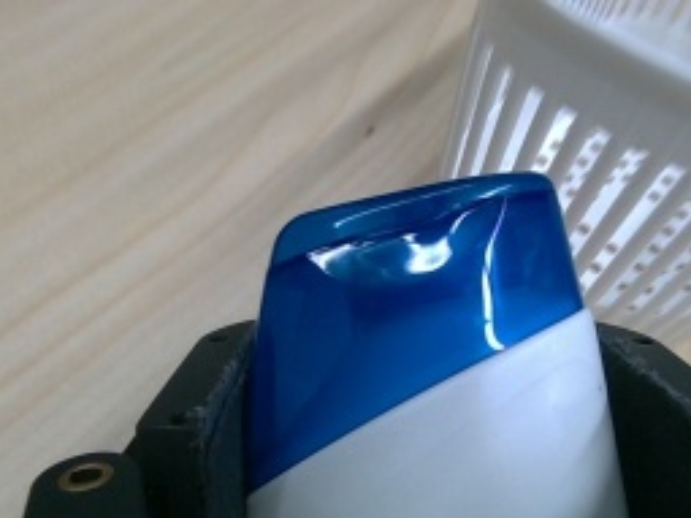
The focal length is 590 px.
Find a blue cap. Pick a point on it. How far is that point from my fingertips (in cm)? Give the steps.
Where the fingertips would meet: pixel (421, 364), depth ≈ 11.4 cm
Blue cap: pixel (421, 275), depth ≈ 8.1 cm
Ahead = object depth - fingertip depth = 8.1 - 11.4 = -3.3 cm
Right of the fingertips ≈ -0.3 cm
Down from the fingertips ≈ -1.4 cm
Straight-line distance = √(ahead² + right² + down²) = √((-3.3)² + (-0.3)² + (-1.4)²) = 3.6 cm
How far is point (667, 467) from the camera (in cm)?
7.7
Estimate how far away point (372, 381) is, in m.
0.079
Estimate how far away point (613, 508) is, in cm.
8.1
